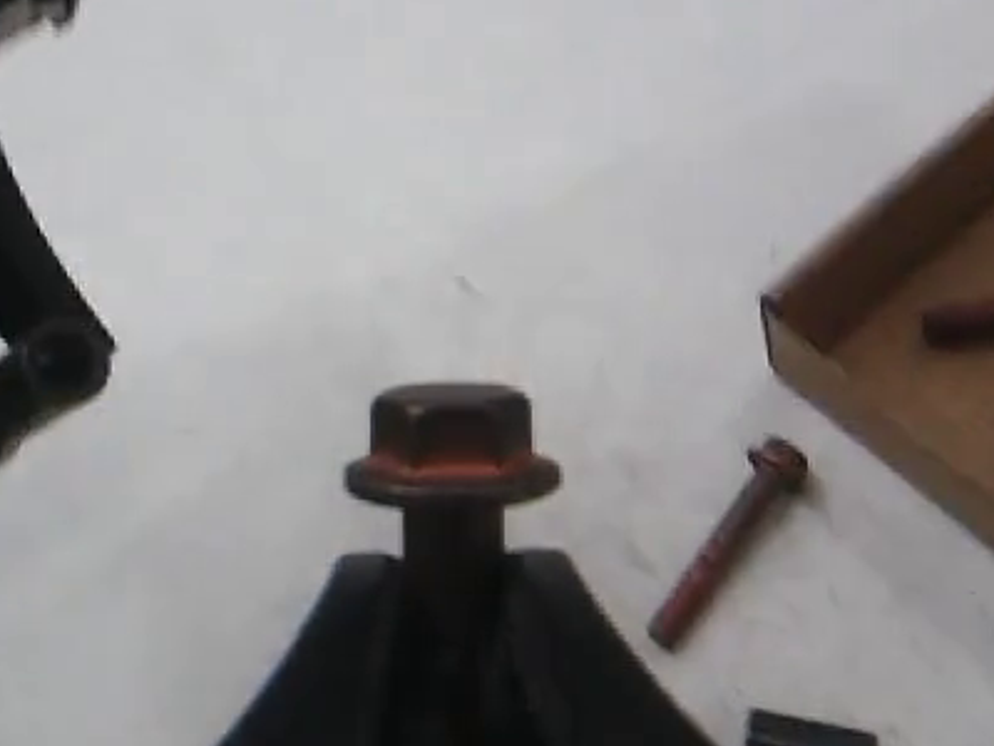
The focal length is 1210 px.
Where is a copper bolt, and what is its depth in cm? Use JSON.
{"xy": [779, 466], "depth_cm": 38.3}
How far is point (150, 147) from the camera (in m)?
0.581
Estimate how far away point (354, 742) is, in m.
0.083
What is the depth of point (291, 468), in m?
0.451
